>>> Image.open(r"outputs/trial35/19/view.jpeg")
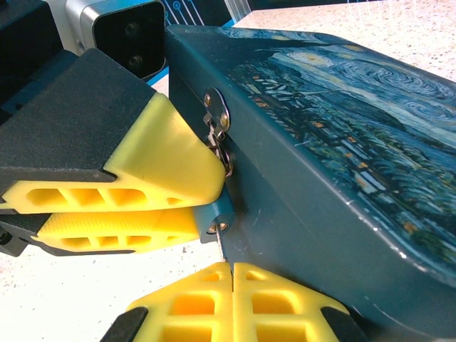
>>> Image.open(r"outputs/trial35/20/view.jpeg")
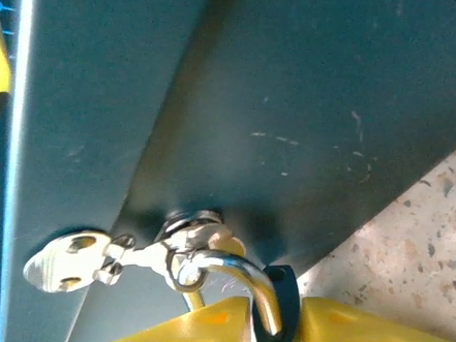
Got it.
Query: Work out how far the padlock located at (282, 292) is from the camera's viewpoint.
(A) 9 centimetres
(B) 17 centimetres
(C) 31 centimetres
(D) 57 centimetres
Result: (A) 9 centimetres
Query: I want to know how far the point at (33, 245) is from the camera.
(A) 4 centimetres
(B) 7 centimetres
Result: (B) 7 centimetres
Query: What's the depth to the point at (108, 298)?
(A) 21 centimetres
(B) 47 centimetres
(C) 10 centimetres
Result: (C) 10 centimetres
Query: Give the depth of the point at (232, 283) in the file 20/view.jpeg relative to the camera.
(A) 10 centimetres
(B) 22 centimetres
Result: (A) 10 centimetres
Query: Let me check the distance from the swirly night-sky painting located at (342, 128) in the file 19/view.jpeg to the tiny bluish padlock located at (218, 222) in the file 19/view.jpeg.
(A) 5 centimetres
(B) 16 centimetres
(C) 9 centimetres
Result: (A) 5 centimetres
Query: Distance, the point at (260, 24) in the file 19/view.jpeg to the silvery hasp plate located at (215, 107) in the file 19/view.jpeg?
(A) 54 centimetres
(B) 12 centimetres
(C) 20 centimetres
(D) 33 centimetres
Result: (A) 54 centimetres
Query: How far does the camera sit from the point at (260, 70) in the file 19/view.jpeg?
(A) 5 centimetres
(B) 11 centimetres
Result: (B) 11 centimetres
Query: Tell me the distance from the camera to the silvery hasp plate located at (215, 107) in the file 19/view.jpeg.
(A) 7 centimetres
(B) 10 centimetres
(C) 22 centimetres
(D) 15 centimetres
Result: (B) 10 centimetres
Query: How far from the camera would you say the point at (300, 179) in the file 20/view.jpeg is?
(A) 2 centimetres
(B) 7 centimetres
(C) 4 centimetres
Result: (B) 7 centimetres
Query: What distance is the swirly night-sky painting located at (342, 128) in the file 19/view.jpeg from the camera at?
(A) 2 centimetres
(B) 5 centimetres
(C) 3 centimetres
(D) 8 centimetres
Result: (D) 8 centimetres
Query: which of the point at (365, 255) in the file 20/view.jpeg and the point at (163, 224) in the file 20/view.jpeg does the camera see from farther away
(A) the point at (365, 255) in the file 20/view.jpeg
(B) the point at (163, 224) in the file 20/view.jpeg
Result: (A) the point at (365, 255) in the file 20/view.jpeg
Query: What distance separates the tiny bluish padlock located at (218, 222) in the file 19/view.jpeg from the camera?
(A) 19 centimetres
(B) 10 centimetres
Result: (B) 10 centimetres
